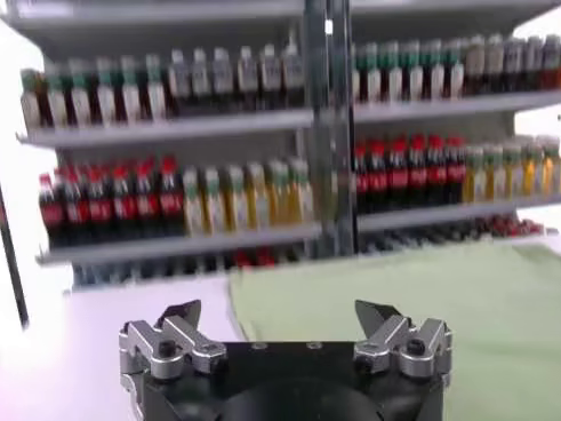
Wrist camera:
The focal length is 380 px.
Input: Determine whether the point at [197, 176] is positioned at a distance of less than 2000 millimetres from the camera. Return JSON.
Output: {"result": true}
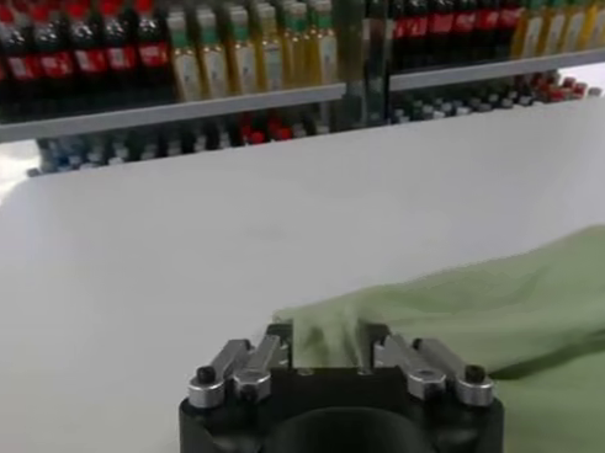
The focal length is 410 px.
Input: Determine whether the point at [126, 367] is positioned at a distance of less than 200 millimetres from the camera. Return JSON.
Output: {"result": false}
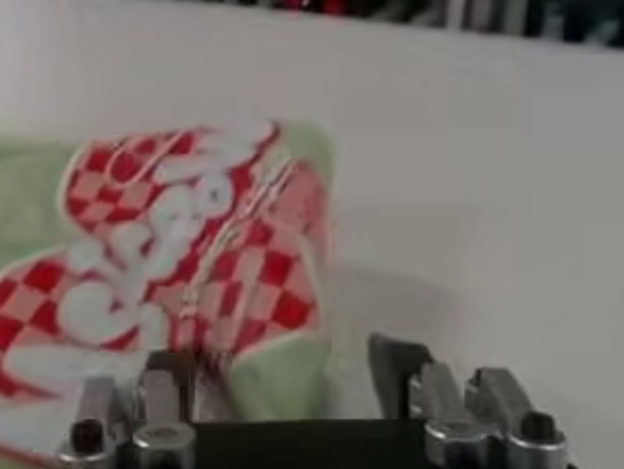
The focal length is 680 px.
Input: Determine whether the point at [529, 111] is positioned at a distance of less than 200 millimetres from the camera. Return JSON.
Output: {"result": false}
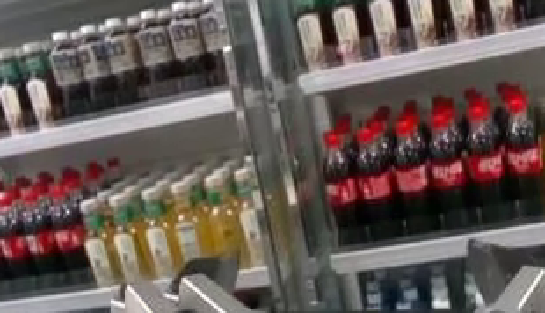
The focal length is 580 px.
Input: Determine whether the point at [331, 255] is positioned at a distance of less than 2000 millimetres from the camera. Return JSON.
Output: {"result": true}
